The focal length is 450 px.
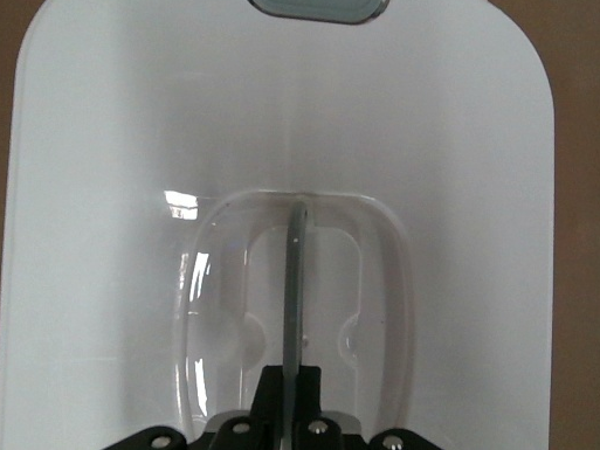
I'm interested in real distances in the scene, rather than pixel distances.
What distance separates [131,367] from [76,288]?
3.9cm

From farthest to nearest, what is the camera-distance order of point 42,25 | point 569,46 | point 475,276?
1. point 569,46
2. point 475,276
3. point 42,25

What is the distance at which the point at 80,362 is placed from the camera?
7.09 inches

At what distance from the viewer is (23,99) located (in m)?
0.171

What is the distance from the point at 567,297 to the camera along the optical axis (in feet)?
1.651

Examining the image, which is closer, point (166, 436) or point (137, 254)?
point (166, 436)

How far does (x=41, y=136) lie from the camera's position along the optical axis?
17.4cm

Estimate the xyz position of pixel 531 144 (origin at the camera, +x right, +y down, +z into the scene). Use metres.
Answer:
(0.100, -0.035, 0.191)

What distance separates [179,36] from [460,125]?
12.2 cm

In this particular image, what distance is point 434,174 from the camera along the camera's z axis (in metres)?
0.196

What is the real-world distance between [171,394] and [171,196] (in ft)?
0.271

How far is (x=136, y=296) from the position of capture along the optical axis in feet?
0.622

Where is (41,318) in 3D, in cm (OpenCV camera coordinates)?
(-9.8, 3.5, 17.5)

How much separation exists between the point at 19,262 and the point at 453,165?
0.177 meters

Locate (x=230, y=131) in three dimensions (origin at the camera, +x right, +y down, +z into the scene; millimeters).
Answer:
(-29, -40, 193)

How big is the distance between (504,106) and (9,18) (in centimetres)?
42.2

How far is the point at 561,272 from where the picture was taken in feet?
1.651

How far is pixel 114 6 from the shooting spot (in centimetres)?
17.5

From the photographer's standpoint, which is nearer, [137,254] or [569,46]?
[137,254]

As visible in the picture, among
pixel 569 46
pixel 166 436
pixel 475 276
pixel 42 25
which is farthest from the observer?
pixel 569 46

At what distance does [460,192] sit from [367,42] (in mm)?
75

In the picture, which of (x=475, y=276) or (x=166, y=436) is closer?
(x=166, y=436)

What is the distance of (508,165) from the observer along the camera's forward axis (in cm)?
19.3
